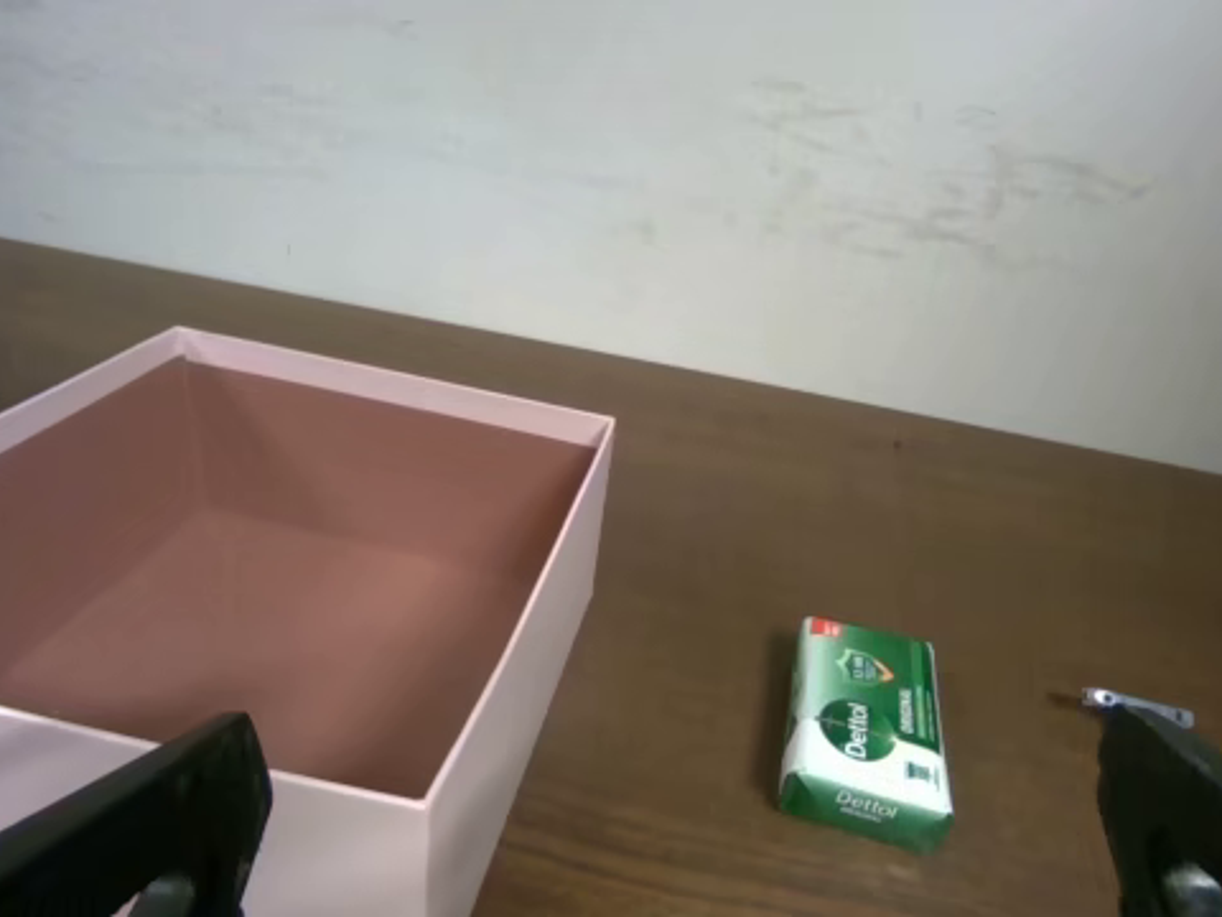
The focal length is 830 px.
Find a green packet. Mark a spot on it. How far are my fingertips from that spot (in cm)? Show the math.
Where the fingertips would meet: pixel (660, 759), depth ≈ 9.5 cm
Green packet: pixel (864, 762), depth ≈ 28.6 cm
Forward = object depth − fingertip depth = 28.6 − 9.5 = 19.1 cm
Right of the fingertips ≈ 7.0 cm
Down from the fingertips ≈ 7.1 cm
Distance = √(forward² + right² + down²) = √(19.1² + 7.0² + 7.1²) = 21.5 cm
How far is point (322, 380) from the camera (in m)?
0.346
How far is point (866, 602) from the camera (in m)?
0.411
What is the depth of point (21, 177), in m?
0.623
